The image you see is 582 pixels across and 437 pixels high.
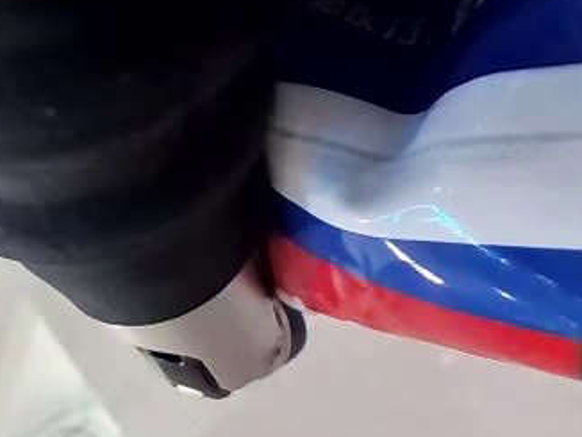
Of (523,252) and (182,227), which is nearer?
(523,252)

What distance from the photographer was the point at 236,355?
101mm

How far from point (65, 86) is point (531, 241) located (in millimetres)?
52

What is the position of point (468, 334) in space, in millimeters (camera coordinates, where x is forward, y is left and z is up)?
(57, -20, -13)

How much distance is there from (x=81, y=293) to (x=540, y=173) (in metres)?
0.070

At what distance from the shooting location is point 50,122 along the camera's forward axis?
65 millimetres

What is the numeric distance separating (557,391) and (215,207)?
0.613 meters

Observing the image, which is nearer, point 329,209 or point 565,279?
point 565,279

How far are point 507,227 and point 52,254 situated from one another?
0.199 feet

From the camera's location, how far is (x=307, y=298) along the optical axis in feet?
0.257

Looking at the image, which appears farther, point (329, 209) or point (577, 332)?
point (329, 209)

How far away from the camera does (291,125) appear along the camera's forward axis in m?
0.077

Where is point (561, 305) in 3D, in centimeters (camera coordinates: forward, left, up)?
(4.9, -2.6, -0.8)

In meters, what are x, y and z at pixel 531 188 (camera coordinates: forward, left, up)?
(0.050, -0.024, 0.003)

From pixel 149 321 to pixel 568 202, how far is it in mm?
68

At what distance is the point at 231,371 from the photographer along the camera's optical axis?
0.104 metres

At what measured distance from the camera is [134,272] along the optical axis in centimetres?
8.3

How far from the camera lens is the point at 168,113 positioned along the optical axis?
6.9 cm

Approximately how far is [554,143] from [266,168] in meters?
0.042

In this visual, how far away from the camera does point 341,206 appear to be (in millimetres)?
69

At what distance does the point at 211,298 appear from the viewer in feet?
0.295
